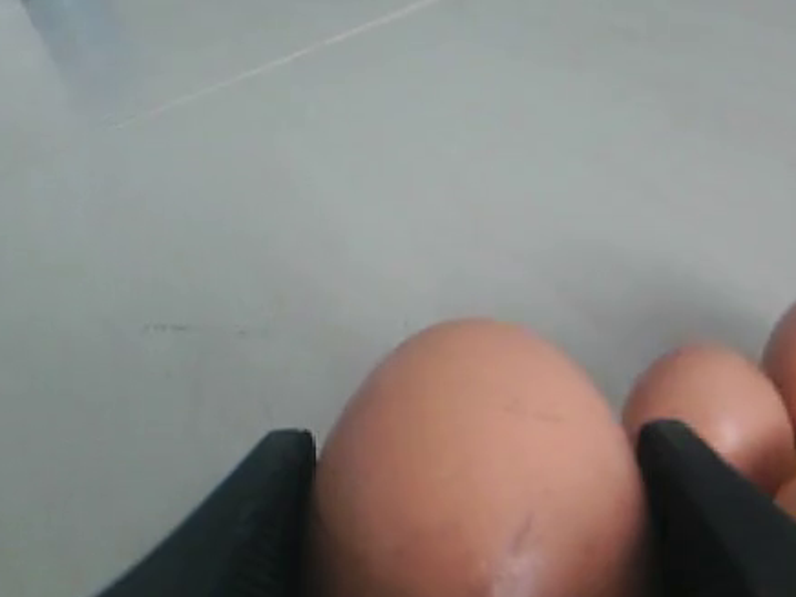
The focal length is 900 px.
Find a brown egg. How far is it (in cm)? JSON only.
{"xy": [479, 546], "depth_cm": 8.9}
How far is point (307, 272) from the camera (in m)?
0.427
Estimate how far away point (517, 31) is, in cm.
61.5
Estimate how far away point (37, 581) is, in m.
0.307
